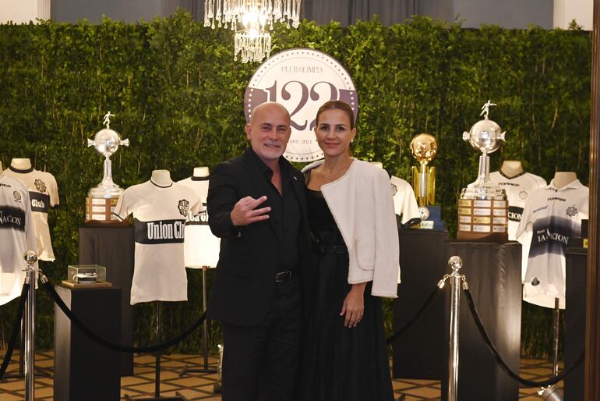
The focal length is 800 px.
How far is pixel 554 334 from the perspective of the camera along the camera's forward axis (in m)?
5.70

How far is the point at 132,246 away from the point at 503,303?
2643mm

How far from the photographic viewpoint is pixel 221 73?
671 cm

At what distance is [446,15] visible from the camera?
1129cm

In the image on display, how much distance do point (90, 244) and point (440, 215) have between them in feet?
8.88

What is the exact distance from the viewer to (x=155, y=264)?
5.50m

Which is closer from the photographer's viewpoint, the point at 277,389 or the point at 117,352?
the point at 277,389

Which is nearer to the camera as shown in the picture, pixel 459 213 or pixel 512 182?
pixel 459 213

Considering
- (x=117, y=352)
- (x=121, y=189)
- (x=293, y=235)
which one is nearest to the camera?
(x=293, y=235)

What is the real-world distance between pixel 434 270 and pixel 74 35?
141 inches

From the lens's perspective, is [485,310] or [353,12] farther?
[353,12]

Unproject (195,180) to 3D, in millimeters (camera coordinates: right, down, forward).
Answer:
(-810, -154, 6180)

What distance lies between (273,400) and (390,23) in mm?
9339

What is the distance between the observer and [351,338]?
3.23 meters

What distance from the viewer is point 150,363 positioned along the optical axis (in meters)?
6.31

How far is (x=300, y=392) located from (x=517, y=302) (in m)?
1.67

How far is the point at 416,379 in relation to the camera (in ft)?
18.6

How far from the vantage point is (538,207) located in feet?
18.2

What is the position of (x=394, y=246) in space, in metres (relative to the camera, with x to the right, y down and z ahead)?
(0.38, 0.19, 3.23)

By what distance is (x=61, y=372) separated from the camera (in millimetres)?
4086

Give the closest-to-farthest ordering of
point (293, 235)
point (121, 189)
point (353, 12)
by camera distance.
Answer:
point (293, 235)
point (121, 189)
point (353, 12)

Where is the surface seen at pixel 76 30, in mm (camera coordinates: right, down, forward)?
(-1877, -1431, 6723)

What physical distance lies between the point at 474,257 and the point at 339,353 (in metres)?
1.45
